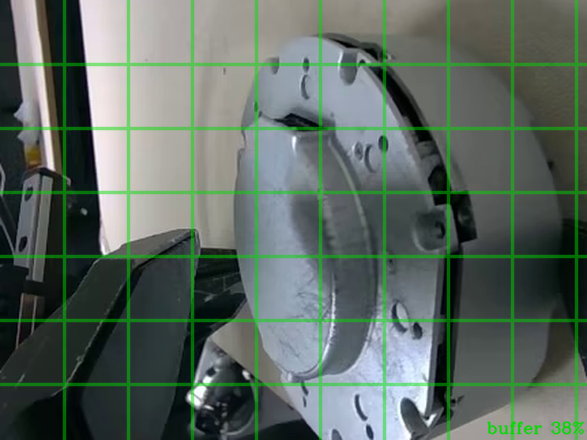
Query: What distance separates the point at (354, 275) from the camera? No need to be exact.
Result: 4 inches
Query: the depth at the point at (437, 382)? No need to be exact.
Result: 4 inches
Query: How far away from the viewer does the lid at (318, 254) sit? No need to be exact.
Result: 4 inches
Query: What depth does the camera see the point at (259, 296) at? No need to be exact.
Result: 5 inches
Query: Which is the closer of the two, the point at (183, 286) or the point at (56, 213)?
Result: the point at (183, 286)
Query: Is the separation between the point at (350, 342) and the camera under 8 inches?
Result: yes
